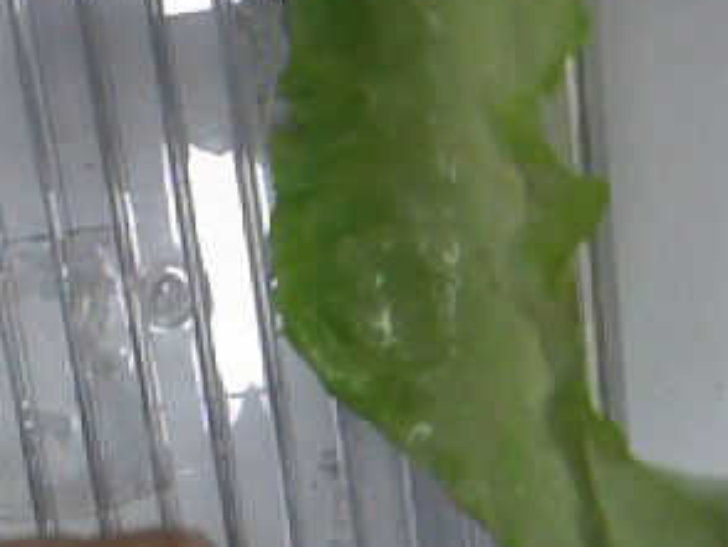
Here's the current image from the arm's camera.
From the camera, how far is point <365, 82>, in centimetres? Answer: 18.9 cm
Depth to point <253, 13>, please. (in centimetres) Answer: 19.4 cm
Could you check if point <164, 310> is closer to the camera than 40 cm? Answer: yes
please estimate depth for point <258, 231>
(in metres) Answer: 0.206 m
